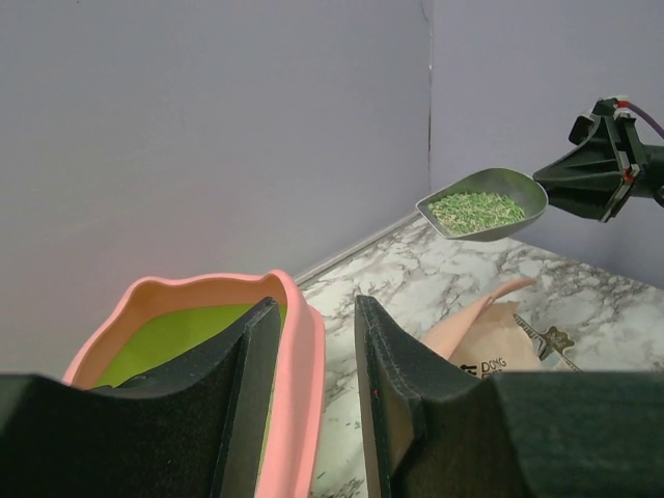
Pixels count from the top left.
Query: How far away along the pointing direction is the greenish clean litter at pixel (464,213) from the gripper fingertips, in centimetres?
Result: 21.3 centimetres
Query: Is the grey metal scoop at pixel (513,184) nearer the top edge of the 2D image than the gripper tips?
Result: yes
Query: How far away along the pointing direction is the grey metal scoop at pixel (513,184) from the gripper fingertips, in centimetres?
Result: 25.4 centimetres
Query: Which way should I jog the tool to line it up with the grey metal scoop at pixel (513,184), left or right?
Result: right
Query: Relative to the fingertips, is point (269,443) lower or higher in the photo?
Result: lower
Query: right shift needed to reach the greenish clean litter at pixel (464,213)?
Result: yes
